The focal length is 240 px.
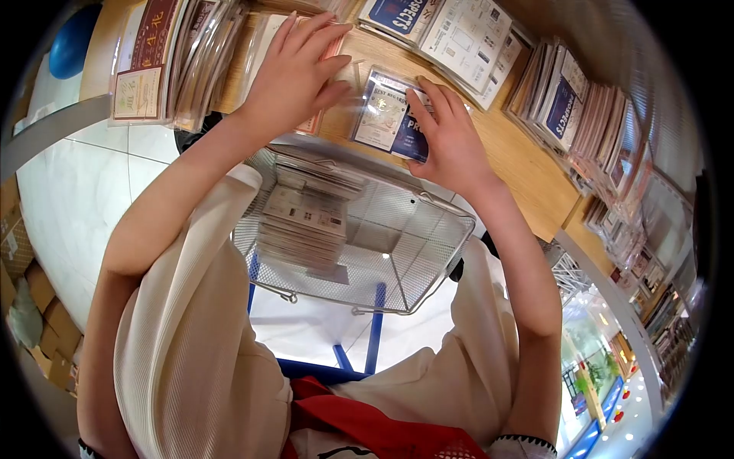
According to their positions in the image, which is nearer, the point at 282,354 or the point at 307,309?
the point at 307,309

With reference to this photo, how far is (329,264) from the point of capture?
16.55 inches

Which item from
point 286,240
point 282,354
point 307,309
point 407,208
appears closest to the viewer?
point 286,240

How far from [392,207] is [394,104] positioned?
0.26 meters

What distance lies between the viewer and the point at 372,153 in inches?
12.38

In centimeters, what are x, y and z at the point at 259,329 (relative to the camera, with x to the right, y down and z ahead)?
(-31.5, 33.7, 69.3)

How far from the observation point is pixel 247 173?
269 millimetres

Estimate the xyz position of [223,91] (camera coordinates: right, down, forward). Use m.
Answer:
(-0.175, -0.185, 0.241)

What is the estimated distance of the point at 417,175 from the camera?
28.2 cm

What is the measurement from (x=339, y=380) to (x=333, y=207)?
330 millimetres

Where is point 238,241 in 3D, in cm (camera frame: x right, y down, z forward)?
(-21.1, 2.3, 39.6)

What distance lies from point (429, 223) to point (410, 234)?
5.0 centimetres

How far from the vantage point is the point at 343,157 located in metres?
0.41

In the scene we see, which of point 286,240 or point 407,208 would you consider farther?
point 407,208

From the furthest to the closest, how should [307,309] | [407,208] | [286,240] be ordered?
[307,309]
[407,208]
[286,240]

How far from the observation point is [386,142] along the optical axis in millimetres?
289

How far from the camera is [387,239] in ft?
1.72

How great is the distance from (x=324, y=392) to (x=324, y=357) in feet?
1.80

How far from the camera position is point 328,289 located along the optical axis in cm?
59.8

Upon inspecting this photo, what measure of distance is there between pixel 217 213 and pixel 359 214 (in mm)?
328

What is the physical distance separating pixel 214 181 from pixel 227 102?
0.15 meters

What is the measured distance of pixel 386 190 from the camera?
0.47m
